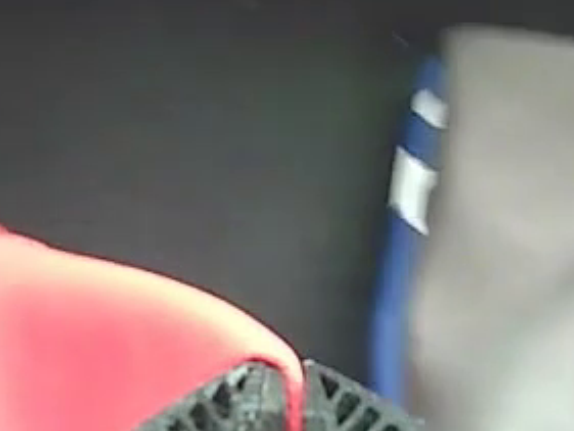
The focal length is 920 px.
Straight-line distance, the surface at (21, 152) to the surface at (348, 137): 0.111 m.
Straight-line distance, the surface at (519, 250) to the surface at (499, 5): 0.115 m.
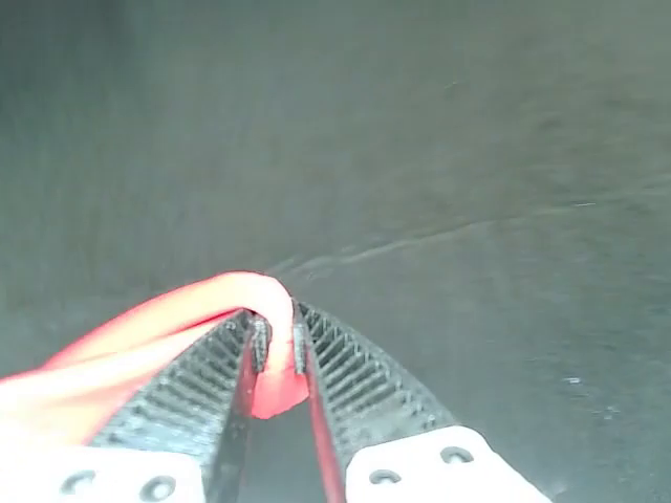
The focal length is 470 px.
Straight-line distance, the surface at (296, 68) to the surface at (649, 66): 0.191 m.
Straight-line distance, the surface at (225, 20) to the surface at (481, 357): 0.251 m.
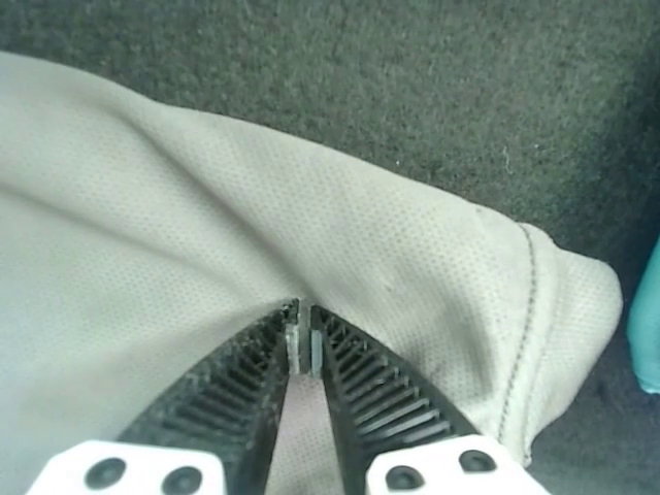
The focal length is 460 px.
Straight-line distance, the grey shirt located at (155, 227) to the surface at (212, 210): 0.016 m.
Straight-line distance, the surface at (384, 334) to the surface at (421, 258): 0.027 m.
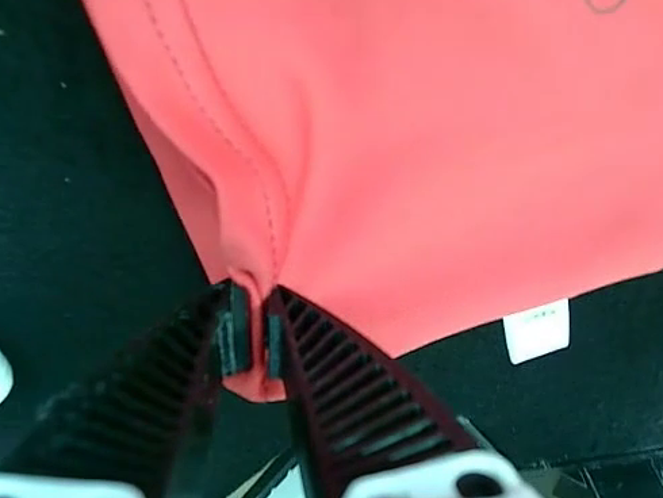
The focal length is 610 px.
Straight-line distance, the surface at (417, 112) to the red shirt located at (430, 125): 0.006 m.
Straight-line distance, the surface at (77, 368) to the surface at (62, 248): 0.048 m.
